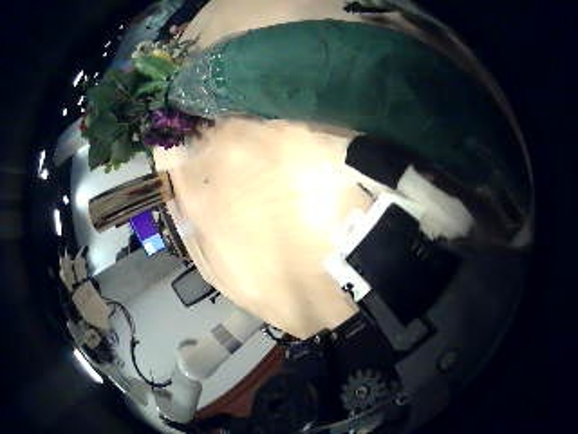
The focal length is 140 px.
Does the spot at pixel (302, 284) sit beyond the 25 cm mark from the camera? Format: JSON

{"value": false}

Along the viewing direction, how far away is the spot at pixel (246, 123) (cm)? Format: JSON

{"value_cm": 9.3}

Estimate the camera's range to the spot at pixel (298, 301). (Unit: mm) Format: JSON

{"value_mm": 138}

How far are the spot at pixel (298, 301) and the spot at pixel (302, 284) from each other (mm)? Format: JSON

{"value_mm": 33}

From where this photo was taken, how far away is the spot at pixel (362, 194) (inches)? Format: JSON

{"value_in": 2.6}

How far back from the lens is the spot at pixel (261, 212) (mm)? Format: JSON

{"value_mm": 119}

